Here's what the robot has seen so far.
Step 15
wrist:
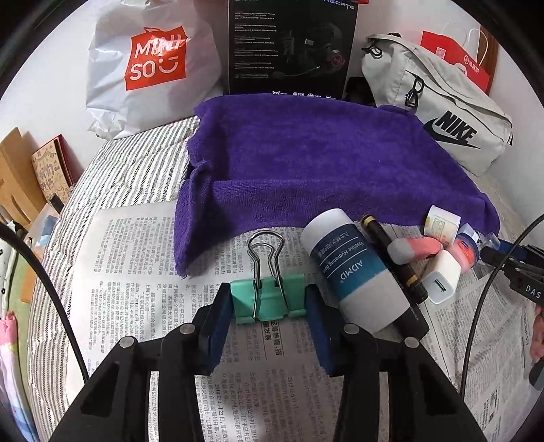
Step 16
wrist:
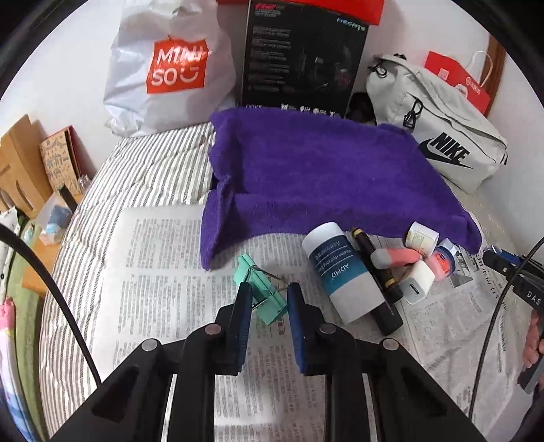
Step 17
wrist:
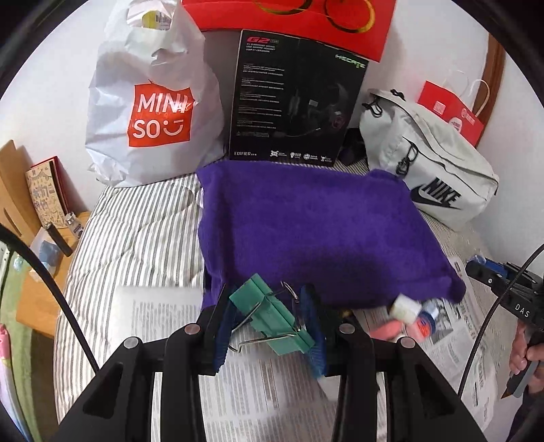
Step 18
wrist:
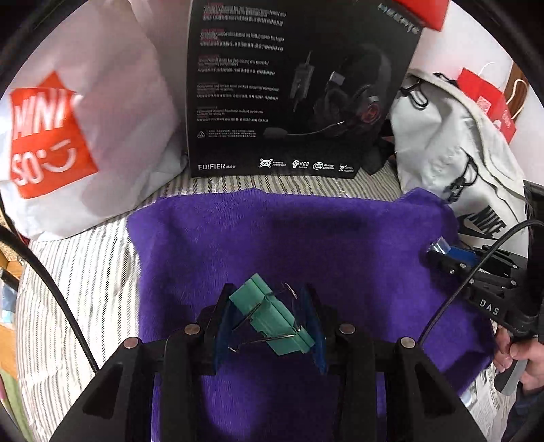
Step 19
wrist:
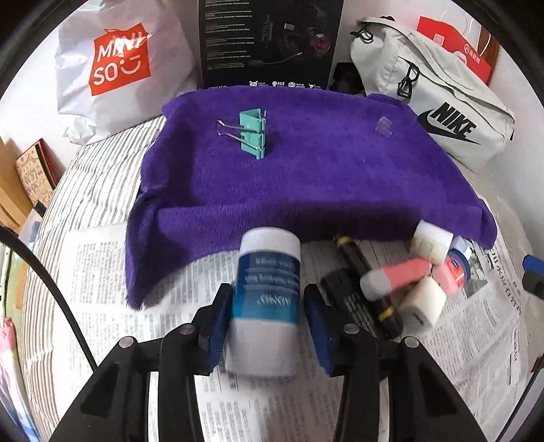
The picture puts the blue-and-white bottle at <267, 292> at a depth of 9.5 cm.
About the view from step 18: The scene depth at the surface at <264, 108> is 16.1 cm.
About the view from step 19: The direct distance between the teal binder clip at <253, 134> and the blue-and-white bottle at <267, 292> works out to 13.8 cm.
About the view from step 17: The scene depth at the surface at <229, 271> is 20.9 cm.
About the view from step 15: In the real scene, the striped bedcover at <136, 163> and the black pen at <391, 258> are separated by 27.8 cm, point to point.
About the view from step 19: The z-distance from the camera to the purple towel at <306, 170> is 18.1 cm.
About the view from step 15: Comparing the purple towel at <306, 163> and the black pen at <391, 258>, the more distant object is the purple towel.
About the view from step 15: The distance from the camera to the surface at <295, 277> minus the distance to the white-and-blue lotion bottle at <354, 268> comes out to 2.0 cm.
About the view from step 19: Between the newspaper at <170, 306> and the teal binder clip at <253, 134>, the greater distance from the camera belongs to the teal binder clip.
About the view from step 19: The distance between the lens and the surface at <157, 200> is 11.2 cm.
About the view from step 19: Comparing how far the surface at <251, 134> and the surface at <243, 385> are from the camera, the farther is the surface at <251, 134>.
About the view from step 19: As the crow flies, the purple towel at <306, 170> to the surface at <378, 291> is 12.3 cm.
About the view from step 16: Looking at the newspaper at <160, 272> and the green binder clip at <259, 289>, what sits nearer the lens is the green binder clip.
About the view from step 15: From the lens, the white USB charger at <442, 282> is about 10.8 cm away.
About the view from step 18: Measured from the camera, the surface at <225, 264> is 15.5 cm away.
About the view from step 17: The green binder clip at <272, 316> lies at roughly 9.7 cm from the camera.
